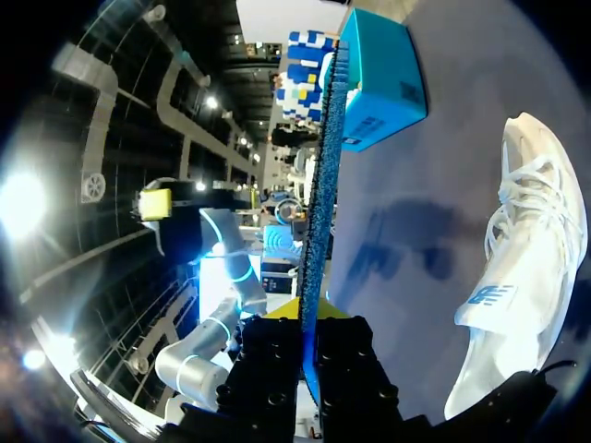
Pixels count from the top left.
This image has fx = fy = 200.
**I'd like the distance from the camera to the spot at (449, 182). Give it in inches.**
9.5 inches

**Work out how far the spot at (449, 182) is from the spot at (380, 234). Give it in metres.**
0.246 metres

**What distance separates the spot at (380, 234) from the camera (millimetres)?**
468 millimetres

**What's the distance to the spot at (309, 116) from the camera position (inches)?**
163.3 inches

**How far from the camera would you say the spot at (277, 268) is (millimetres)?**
4735 millimetres

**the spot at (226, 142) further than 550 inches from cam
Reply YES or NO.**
NO

